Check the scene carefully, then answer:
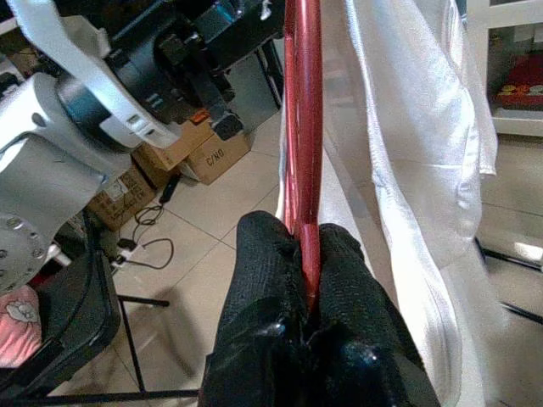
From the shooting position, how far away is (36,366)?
0.710m

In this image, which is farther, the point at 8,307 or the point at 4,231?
the point at 8,307

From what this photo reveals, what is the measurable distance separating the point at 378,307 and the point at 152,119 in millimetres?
142

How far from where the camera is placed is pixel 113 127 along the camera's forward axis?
16.8 cm

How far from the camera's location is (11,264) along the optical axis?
18.0 cm

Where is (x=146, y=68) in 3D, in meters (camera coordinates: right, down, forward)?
(-0.055, -0.058, 0.149)

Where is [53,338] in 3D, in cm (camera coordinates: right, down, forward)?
(-47.0, 29.8, 72.7)

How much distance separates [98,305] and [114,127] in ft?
2.602

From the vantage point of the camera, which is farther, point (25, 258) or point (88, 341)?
point (88, 341)

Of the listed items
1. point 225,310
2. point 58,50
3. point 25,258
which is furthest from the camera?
point 25,258

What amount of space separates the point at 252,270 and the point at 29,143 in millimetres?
142

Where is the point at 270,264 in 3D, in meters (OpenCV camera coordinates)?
(0.000, 0.013, 0.068)

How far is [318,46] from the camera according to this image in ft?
0.225

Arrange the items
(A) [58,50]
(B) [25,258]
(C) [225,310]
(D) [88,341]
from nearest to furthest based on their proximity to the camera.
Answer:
(C) [225,310]
(A) [58,50]
(B) [25,258]
(D) [88,341]

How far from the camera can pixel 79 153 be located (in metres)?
0.168

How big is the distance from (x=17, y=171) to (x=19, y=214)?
0.027 metres

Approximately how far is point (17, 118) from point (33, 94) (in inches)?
0.53

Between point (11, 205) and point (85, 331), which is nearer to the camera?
point (11, 205)

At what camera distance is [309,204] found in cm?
7.4

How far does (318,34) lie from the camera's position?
0.068 meters

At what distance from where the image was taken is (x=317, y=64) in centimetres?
6.9

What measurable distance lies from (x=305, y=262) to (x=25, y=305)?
39.04 inches

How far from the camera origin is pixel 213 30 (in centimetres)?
15.1
